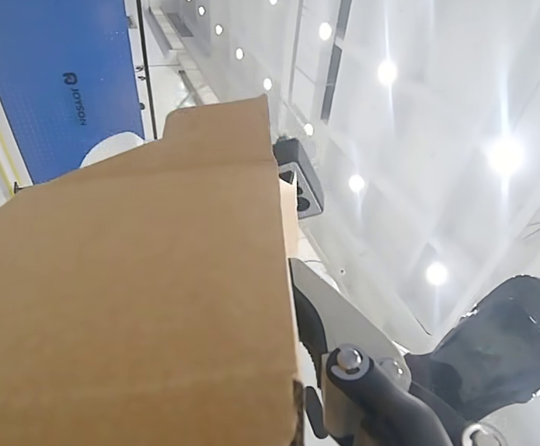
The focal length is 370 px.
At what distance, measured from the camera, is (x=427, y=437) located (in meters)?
0.07

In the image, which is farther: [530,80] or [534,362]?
[530,80]

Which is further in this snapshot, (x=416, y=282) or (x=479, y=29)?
(x=416, y=282)

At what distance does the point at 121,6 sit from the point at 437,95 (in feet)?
12.35

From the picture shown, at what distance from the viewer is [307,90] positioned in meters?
6.53

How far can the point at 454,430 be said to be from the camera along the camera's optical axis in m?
0.07

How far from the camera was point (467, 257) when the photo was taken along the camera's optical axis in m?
4.59

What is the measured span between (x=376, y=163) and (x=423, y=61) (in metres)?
1.48

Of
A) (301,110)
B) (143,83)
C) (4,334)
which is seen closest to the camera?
(4,334)

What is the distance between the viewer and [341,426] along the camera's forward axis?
0.08 meters

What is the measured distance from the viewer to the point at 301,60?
6499mm

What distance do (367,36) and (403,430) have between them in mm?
6153

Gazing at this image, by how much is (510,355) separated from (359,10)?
19.807ft

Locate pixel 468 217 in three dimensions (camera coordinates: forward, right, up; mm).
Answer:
(4554, 2552, 85)

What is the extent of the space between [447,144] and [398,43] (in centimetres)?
157.3

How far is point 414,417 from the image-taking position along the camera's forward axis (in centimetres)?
7.0

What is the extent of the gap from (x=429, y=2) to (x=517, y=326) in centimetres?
533.4

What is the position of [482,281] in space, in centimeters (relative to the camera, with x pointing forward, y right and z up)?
(443.9, 272.2, -73.0)

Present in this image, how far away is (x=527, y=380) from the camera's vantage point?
0.47 meters

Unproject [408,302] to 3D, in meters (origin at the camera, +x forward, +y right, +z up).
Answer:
(5.286, 2.055, -1.172)

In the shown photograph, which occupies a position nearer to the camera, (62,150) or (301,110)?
(62,150)

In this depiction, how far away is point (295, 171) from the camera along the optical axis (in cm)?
30.6

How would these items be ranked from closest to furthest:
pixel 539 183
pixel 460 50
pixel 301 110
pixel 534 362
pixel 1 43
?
pixel 534 362 → pixel 1 43 → pixel 539 183 → pixel 460 50 → pixel 301 110
